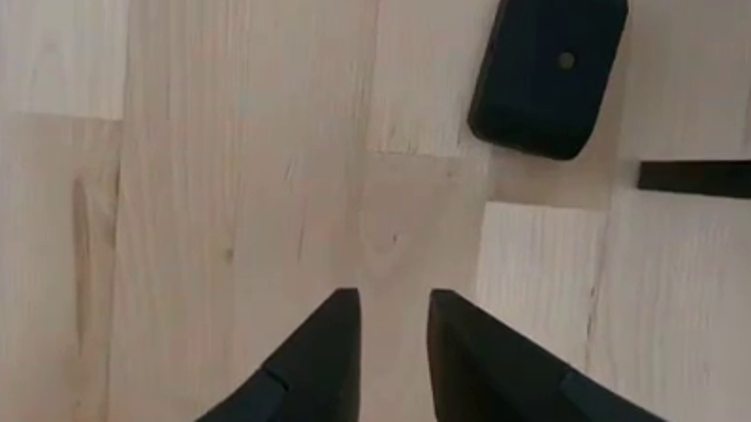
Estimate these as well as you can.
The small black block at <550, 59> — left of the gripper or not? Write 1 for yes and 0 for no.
0
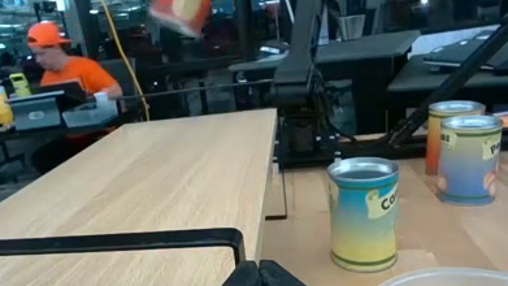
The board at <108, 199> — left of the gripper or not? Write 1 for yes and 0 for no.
1
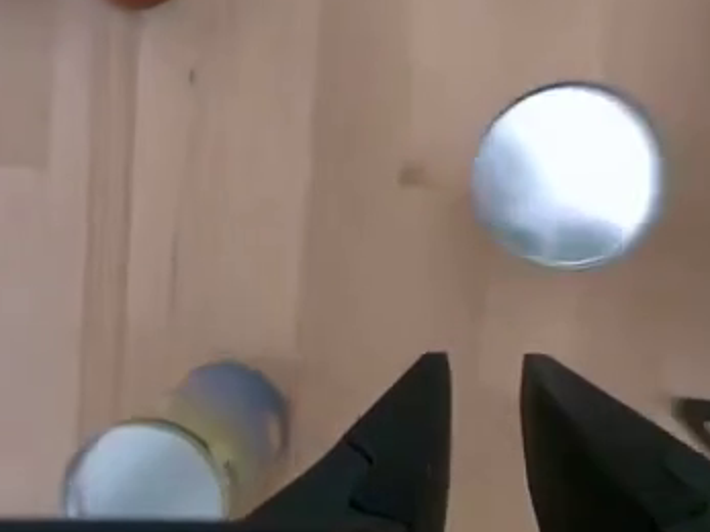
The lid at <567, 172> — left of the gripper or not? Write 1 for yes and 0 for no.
0
